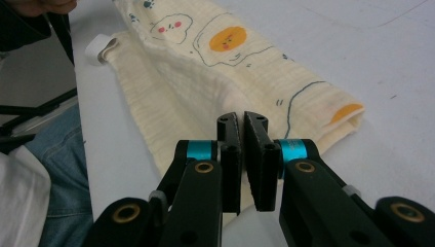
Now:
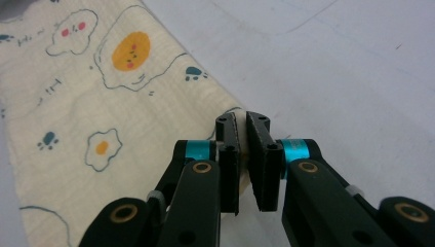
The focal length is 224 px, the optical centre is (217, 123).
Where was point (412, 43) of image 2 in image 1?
out of view
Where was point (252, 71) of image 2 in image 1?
[352, 53]
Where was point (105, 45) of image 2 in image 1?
[202, 37]
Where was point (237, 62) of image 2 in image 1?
[335, 47]
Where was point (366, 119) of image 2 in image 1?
out of view
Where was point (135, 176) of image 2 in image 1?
hidden
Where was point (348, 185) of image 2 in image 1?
on the gripper
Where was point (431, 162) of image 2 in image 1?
out of view
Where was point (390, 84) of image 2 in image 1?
out of view
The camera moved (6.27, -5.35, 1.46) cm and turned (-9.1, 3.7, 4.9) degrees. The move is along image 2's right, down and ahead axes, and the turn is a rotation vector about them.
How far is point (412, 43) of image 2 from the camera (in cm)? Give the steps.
In image 1: out of view, so can't triangulate
Depth by eye: about 13.2 cm
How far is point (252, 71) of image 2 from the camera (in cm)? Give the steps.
In image 1: (352, 53)
Lens distortion: small
Corrected for the turn = (352, 53) rotated by (9.1, -3.7, -4.9) degrees = (333, 4)
Disparity in x = 333 - 252 = 81 px
Pixels from centre = 333 - 217 = 116 px
Depth = (focal length * move right - pixels from centre * move ahead) / disparity = (224 * 6.27 - 116 * 1.46) / 81 = (1404.48 - 169.36) / 81 = 1235.12 / 81 = 15.2 cm
